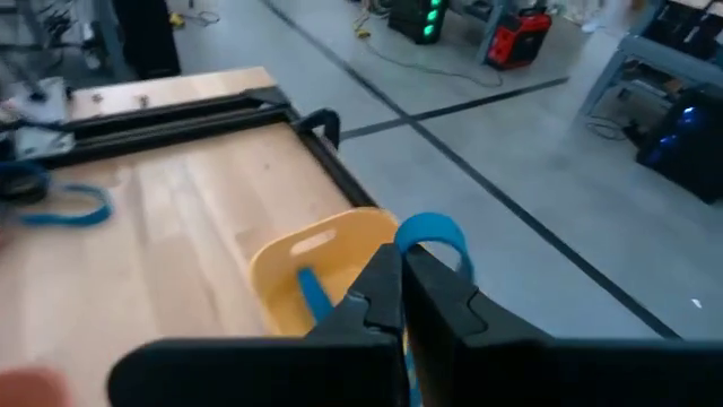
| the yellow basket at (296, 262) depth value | 0.34 m. |
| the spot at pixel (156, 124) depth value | 0.51 m. |
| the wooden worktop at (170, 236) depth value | 0.40 m. |
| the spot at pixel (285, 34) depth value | 2.92 m. |
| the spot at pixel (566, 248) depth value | 1.64 m. |
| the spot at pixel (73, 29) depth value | 2.12 m. |
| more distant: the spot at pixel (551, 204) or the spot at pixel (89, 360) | The spot at pixel (551, 204). |
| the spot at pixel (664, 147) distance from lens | 2.12 m. |
